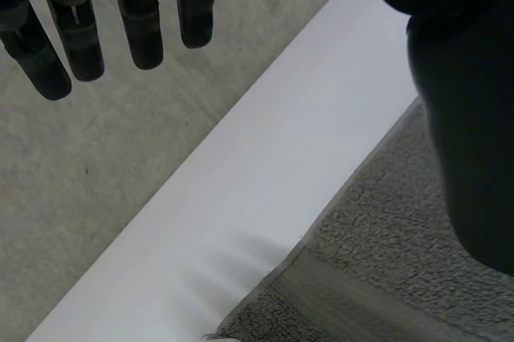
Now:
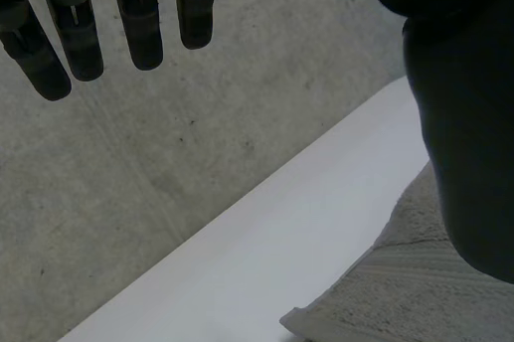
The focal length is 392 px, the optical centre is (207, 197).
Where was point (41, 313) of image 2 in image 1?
[96, 212]
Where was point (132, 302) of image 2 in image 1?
[186, 184]
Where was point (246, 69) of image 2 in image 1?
out of view
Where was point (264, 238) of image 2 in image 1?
[319, 87]
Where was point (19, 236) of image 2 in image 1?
[54, 137]
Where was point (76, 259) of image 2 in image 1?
[117, 153]
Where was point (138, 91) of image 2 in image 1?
out of view
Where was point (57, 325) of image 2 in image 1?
[114, 221]
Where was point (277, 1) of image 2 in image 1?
out of view
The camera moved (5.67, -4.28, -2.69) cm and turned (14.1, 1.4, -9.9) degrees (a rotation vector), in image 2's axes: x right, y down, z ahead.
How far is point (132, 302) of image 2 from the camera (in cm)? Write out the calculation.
In image 1: (186, 184)
Lens distortion: small
With the camera's turn undone = (186, 184) rotated by (-14.1, -1.4, 9.9) degrees = (170, 277)
Disparity in x = 170 - 132 = 38 px
Pixels from centre = 170 - 207 = -37 px
Depth = (focal length * move right - pixels from centre * move ahead) / disparity = (392 * 5.67 - (-37) * (-2.69)) / 38 = (2222.64 - 99.53) / 38 = 2123.11 / 38 = 55.9 cm
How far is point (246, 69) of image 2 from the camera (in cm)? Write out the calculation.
In image 1: out of view, so can't triangulate
Depth: about 75.2 cm
